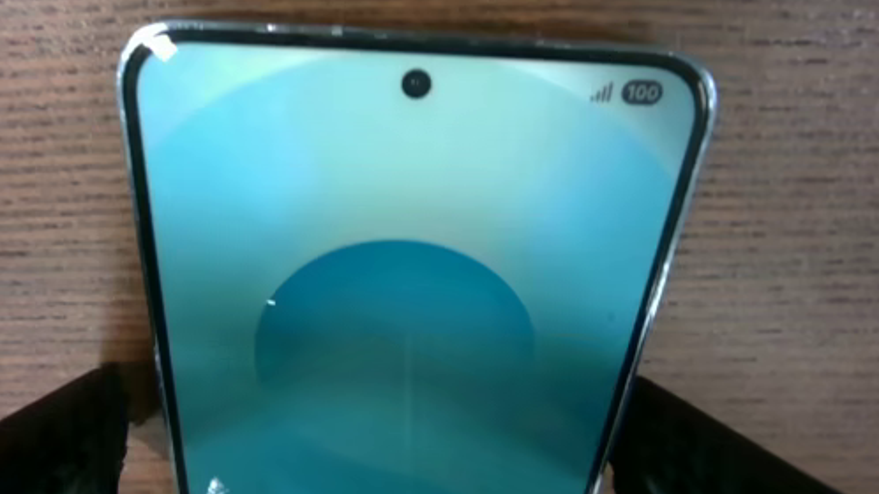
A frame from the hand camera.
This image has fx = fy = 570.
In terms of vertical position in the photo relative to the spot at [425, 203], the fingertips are further down.
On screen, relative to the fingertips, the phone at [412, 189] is higher.
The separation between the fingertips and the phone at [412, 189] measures 43 millimeters.
